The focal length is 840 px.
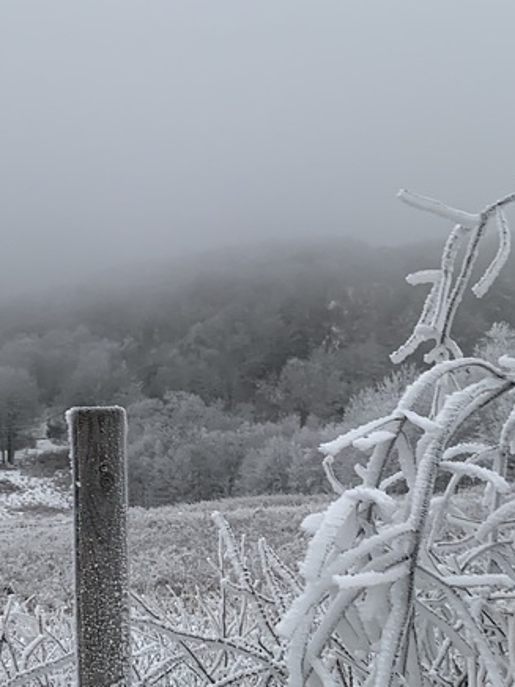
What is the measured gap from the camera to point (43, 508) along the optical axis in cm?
1589

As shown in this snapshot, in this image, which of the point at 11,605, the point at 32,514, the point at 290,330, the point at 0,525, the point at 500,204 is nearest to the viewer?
the point at 500,204

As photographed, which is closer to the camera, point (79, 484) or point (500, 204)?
point (79, 484)

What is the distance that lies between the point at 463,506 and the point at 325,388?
1496 centimetres

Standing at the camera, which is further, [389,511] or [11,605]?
[11,605]

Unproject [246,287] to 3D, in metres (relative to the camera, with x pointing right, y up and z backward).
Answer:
(-0.31, 1.47, -22.00)

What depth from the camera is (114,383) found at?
16645 mm

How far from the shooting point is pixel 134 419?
18.2 meters

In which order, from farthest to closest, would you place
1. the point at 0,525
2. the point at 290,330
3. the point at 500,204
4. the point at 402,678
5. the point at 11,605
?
1. the point at 290,330
2. the point at 0,525
3. the point at 11,605
4. the point at 500,204
5. the point at 402,678

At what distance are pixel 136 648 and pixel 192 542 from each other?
24.8 feet

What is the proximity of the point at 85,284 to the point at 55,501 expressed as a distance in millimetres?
10909

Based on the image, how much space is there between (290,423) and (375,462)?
18.7 metres

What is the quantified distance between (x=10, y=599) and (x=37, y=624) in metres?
0.36

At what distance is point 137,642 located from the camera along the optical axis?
9.42 feet

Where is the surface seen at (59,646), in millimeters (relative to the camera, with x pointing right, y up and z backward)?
(-600, -908, -2564)

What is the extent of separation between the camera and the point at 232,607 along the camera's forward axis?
2.96 meters

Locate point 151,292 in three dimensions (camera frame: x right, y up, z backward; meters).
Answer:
(-2.94, 1.43, -23.21)

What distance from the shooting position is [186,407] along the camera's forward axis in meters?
18.3

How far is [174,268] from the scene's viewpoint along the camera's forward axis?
89.6 feet

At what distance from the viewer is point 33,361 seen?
18724 mm

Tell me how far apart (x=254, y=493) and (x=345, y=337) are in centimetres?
397

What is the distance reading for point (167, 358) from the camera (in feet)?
59.3
